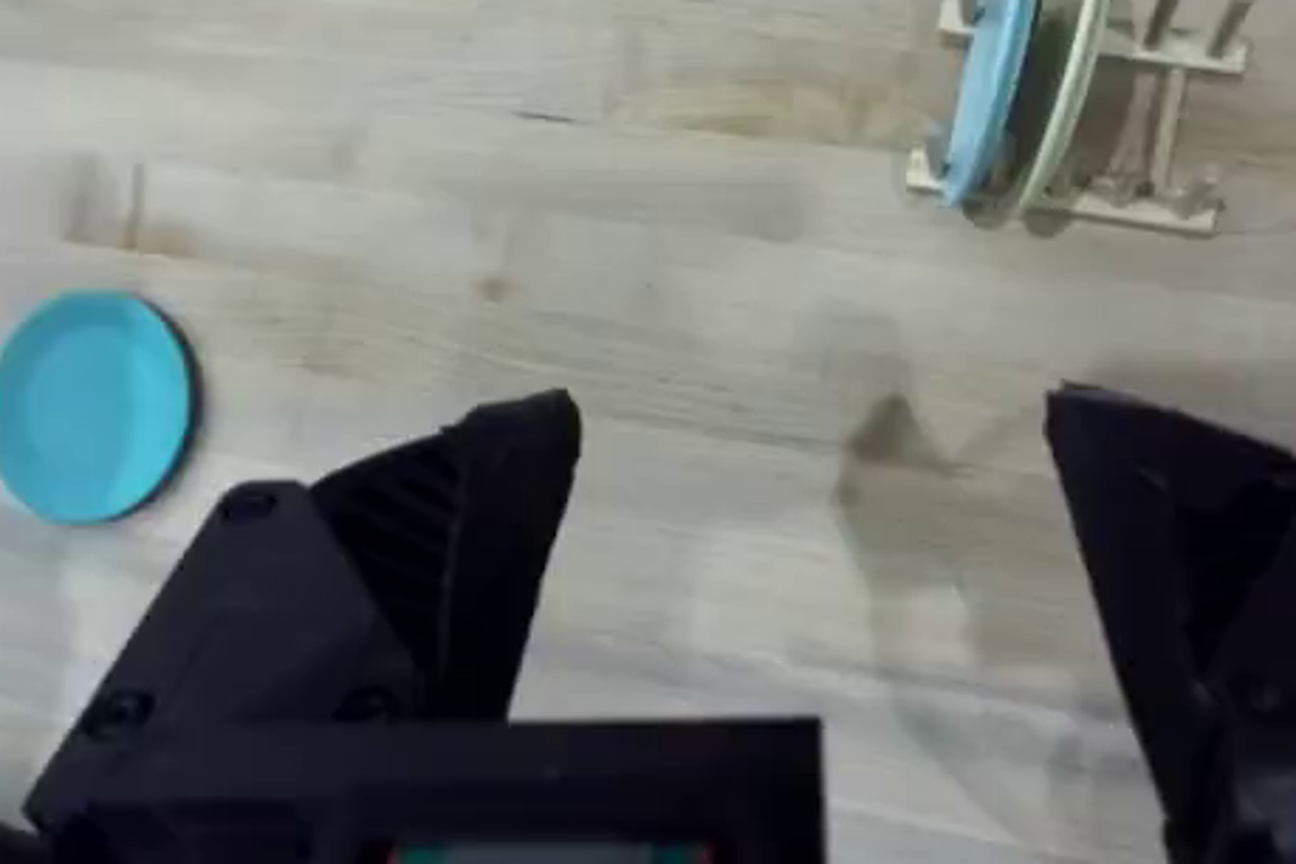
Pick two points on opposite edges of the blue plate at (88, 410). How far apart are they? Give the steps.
Real span ≈ 11.5 cm
Edges: (90, 292), (90, 520)
Span in pixels = 520 - 292 = 228 px
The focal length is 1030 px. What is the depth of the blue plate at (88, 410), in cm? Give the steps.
Depth = focal length * real span / span in pixels = 1030 * 11.5 / 228 = 52.0 cm
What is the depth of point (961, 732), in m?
0.432
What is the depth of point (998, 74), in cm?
34.8
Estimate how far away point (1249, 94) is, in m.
0.434
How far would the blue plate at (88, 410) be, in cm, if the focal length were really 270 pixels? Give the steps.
Depth = focal length * real span / span in pixels = 270 * 11.5 / 228 = 13.6 cm
